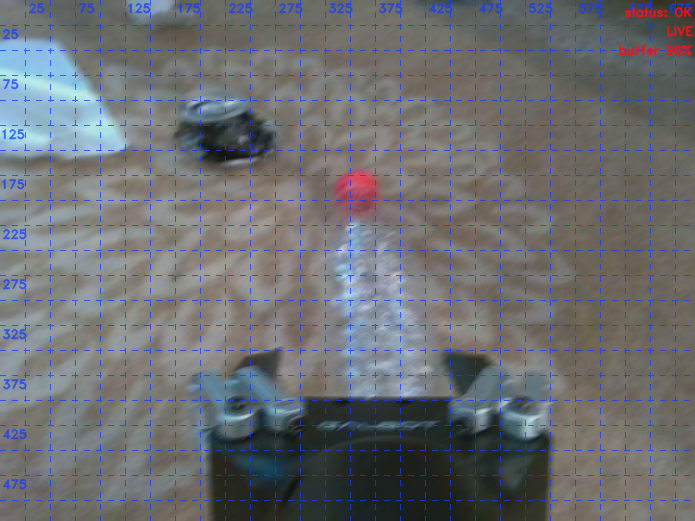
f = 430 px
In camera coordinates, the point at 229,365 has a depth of 25.6 centimeters.
